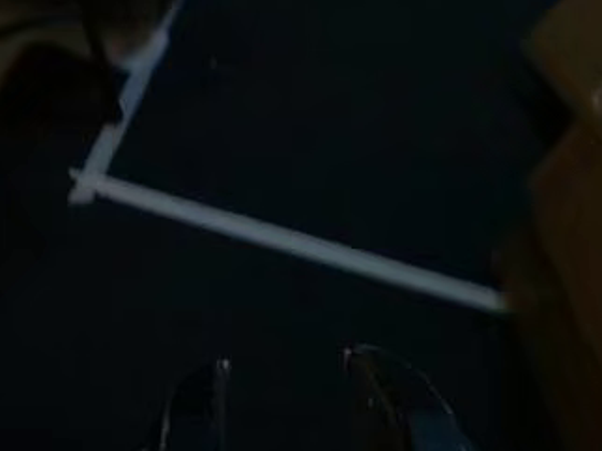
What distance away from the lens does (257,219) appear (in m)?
1.107

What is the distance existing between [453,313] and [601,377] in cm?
22.1

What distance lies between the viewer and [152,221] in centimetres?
105.4

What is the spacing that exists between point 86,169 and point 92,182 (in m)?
0.029

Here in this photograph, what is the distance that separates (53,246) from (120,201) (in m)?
0.127

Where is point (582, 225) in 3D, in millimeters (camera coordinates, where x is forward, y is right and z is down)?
(926, 326, 1)

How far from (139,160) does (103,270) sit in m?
0.228

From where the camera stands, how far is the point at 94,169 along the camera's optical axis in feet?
3.624

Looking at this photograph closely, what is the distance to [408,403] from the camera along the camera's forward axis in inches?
3.36

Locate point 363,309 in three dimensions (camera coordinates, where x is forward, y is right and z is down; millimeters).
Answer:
(1034, 82, 114)

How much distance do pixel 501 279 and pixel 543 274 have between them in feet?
0.348

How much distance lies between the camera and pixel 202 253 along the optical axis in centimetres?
103.3

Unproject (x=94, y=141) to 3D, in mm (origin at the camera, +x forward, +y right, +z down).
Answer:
(1138, -312, -127)

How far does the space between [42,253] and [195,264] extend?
0.660 feet

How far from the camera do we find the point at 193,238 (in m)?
1.048

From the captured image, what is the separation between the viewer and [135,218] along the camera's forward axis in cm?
105.0

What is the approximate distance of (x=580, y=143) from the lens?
944 millimetres

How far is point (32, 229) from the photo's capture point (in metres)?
0.995
